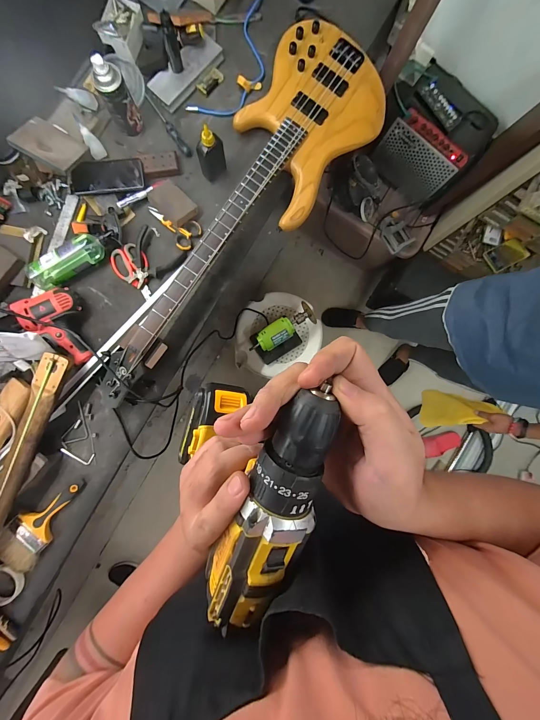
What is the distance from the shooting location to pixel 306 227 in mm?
1438

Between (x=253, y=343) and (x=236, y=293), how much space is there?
53.3 cm

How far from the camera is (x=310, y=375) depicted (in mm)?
176

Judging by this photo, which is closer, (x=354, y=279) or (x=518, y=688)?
(x=518, y=688)

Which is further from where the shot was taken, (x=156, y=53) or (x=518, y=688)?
(x=156, y=53)

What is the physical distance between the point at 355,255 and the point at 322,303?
29.6 centimetres

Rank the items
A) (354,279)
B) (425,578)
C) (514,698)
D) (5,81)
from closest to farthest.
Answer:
(514,698) → (425,578) → (5,81) → (354,279)

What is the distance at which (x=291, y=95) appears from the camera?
690 millimetres

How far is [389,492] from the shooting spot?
176 millimetres

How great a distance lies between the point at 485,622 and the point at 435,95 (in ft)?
4.096

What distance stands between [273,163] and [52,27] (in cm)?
52.9

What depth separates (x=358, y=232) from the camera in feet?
3.813

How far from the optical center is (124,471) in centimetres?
142.5

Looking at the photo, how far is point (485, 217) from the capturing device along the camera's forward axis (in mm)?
891

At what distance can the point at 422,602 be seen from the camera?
0.193 m

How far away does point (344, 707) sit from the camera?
16.2 centimetres

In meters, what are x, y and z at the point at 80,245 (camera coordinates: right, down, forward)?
(-0.447, -0.269, 0.673)

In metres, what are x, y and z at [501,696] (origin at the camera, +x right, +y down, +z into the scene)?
(0.122, 0.177, 0.150)

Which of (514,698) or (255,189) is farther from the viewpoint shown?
(255,189)

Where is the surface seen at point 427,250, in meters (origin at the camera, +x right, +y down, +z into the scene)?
(0.641, -0.445, 1.163)

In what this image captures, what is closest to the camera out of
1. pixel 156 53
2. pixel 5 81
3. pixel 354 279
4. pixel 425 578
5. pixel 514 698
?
pixel 514 698

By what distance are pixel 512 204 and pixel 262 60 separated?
0.774 metres

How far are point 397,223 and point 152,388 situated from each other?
1.084m
